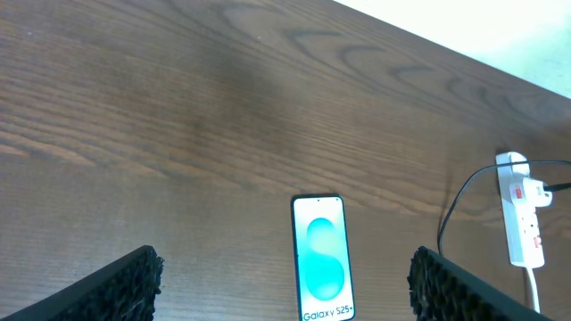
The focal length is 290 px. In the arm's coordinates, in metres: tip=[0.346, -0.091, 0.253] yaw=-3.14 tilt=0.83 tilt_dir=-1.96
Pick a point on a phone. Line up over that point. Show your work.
Phone: pixel (326, 301)
Going straight down, the gripper lands at: (196, 251)
Gap right in the picture ≈ 0.160 m
Gap up in the picture ≈ -0.059 m
Picture right, in the arm's axes = (cos(yaw), sin(yaw)) = (cos(-3.14), sin(-3.14)) = (-1.000, -0.002)
Picture up, in the arm's axes = (-sin(yaw), cos(yaw)) = (0.002, -1.000)
Move = gap right × picture right + gap up × picture up = 0.160 × (-1.000, -0.002) + (-0.059) × (0.002, -1.000) = (-0.160, 0.059) m
New position = tip + move = (0.346, -0.091) + (-0.160, 0.059) = (0.186, -0.032) m
Distance to move = √((-0.160)² + 0.059²) = 0.171 m
Lined up to begin with (within 0.02 m)? 0.171 ≥ 0.02, so no
